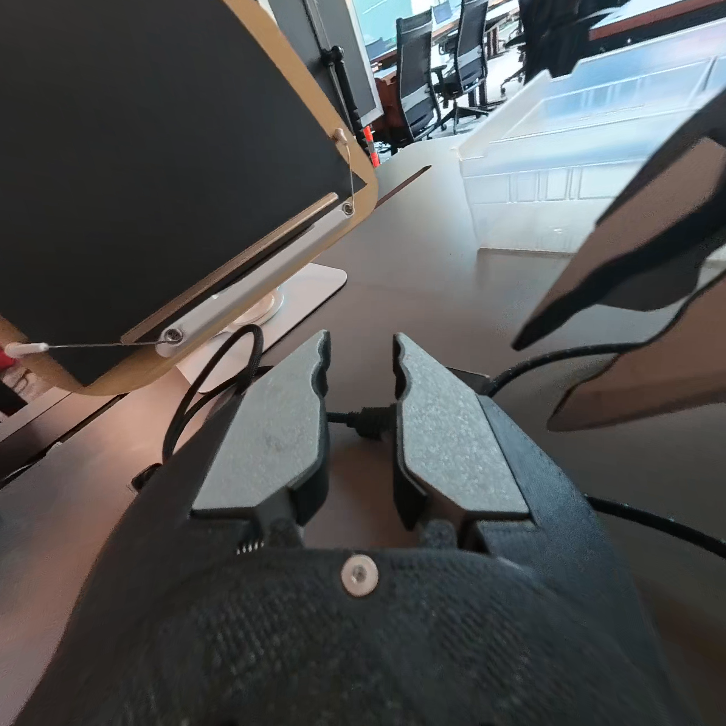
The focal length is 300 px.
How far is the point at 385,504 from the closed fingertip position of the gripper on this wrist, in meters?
0.106

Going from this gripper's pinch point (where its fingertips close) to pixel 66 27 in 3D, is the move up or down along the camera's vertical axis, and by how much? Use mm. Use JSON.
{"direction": "up", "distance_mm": 234}

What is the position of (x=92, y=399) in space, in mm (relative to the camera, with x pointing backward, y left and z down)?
(-396, 351, 47)

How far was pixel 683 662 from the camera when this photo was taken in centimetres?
11.1

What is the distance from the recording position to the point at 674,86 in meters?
0.301

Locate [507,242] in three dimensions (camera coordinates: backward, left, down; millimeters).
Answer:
(-310, -147, -122)

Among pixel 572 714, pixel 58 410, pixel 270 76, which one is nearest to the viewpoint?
pixel 572 714

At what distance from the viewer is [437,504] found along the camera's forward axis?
0.066 meters

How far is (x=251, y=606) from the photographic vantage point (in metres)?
0.046

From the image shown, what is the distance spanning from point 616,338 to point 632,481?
0.331 feet

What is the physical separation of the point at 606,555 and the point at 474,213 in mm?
318

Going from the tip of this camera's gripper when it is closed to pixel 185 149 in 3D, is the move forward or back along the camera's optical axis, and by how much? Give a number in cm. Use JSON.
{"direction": "forward", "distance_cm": 8.9}

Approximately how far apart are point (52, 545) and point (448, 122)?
4.794 meters

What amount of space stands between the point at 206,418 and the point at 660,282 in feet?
1.105

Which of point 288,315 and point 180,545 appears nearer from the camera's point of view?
point 180,545

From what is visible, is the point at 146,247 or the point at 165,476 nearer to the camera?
the point at 165,476

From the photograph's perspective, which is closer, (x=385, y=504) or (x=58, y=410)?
(x=385, y=504)

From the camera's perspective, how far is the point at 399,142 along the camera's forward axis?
243.3cm

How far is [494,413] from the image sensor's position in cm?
8.8

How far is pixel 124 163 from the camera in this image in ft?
0.734

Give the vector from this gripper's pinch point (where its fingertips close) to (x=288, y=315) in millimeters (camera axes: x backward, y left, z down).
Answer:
(-215, 89, -42)

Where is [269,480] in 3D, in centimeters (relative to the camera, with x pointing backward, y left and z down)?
(-6.9, 2.1, 2.7)

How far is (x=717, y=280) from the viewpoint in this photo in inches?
3.64

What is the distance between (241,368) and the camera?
1.067ft

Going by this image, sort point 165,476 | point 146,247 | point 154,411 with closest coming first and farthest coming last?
1. point 165,476
2. point 146,247
3. point 154,411

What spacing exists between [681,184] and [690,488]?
5.25 inches
